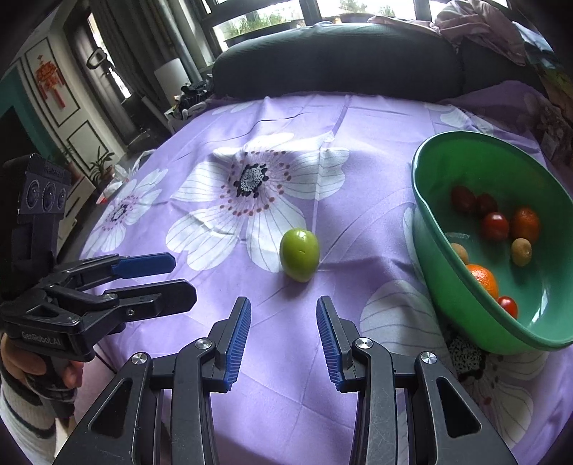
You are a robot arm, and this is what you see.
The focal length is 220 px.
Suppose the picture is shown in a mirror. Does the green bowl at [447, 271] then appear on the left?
Yes.
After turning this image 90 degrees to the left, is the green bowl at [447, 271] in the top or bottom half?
Top.
